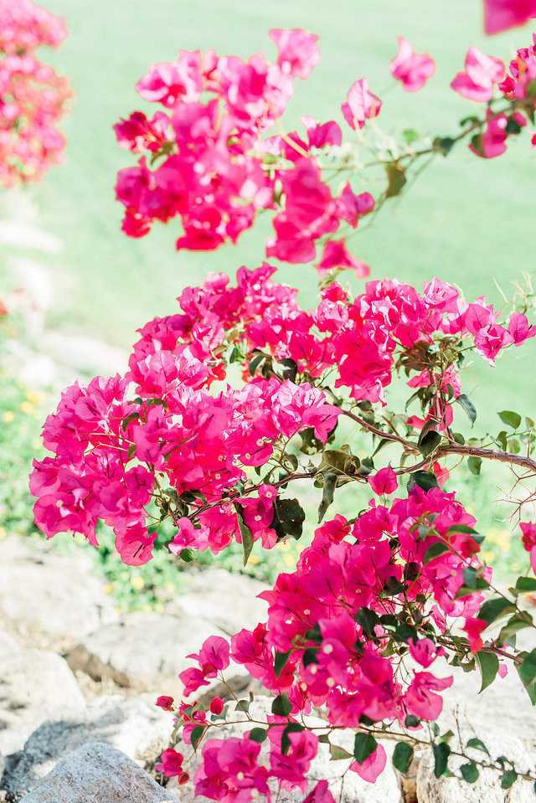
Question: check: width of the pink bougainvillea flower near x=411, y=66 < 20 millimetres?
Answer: no

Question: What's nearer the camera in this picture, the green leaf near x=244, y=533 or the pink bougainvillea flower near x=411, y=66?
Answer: the pink bougainvillea flower

